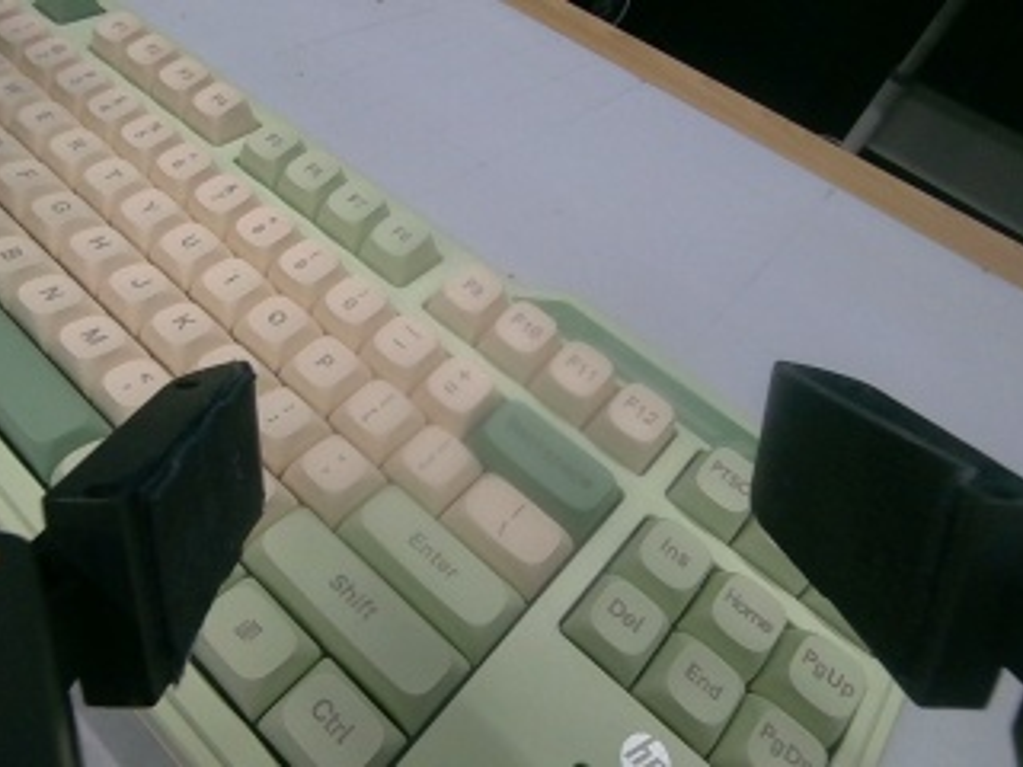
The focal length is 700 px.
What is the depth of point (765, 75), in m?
1.519
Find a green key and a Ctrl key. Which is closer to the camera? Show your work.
Green key: pixel (525, 452), depth ≈ 16.7 cm
Ctrl key: pixel (324, 727), depth ≈ 12.5 cm
Comparison: 12.5 < 16.7
Answer: Ctrl key
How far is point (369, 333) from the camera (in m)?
0.185
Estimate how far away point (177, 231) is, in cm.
19.6
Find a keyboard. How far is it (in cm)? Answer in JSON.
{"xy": [516, 599], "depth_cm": 15.0}
